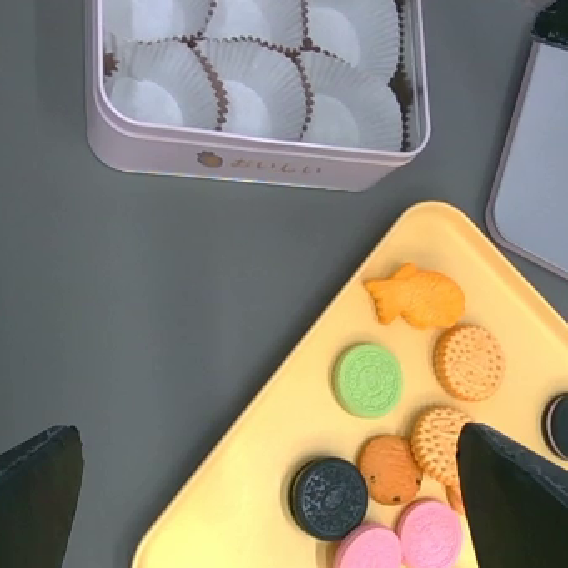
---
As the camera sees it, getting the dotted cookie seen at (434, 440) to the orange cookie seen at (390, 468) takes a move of 2.6 cm to the left, 1.7 cm down and 0.1 cm back.
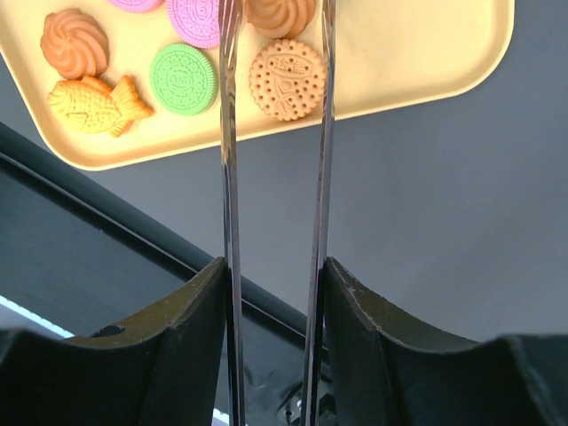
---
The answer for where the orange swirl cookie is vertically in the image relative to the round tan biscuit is up.
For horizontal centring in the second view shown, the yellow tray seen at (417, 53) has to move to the left.
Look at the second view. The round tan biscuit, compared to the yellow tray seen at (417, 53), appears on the left side in the image.
